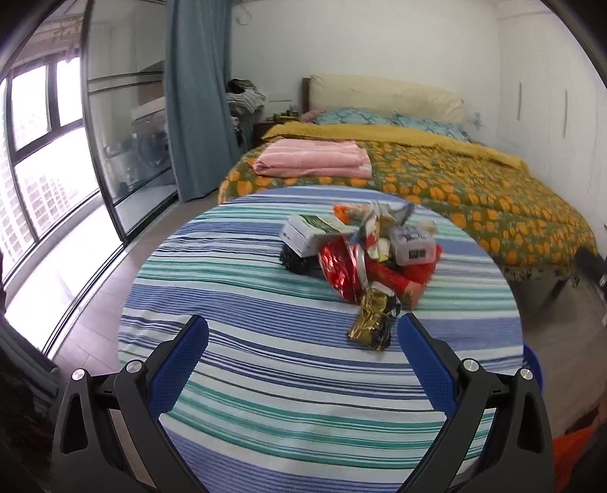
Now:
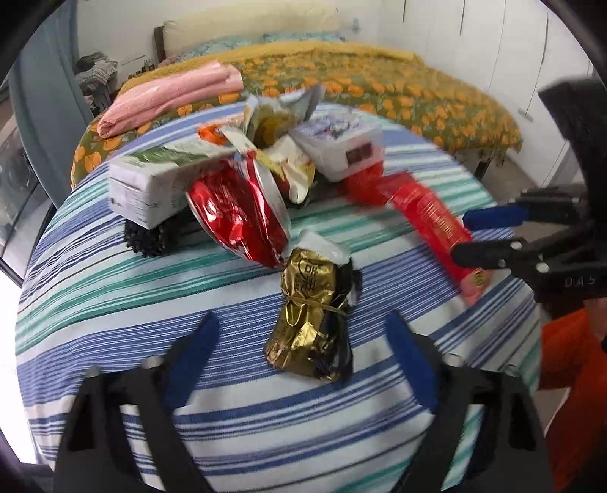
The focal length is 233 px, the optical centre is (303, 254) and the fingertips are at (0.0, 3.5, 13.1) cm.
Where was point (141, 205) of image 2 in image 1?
[303, 244]
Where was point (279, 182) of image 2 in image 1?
[370, 258]
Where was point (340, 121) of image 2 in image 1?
[416, 232]
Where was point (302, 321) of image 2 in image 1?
[369, 318]
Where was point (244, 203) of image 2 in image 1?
[350, 265]
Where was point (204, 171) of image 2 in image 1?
[332, 241]
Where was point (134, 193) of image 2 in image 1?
[301, 237]
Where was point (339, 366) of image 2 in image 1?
[383, 341]
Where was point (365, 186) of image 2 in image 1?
[418, 274]
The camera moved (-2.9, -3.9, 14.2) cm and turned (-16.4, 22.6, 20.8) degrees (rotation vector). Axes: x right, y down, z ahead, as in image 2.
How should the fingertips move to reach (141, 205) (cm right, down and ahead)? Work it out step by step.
In image 1: (303, 244)
Lens distortion: too large to triangulate
Estimated depth ≈ 11.4 cm
Right of the camera ≈ -9.8 cm
Down from the camera ≈ -3.0 cm
From the fingertips = (right, down, depth) - fingertips = (-9.8, -3.0, 11.4) - (0.0, 3.5, 13.1) = (-9.8, -6.5, -1.7) cm
Would closing now pinch that exact spot? no
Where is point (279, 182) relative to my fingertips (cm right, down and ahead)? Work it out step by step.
In image 1: (370, 258)
Lens distortion: too large to triangulate
Estimated depth ≈ 16.1 cm
Right of the camera ≈ -1.7 cm
Down from the camera ≈ -5.2 cm
From the fingertips = (right, down, depth) - fingertips = (-1.7, -5.2, 16.1) - (0.0, 3.5, 13.1) = (-1.7, -8.7, 3.0) cm
Would closing now pinch that exact spot? no
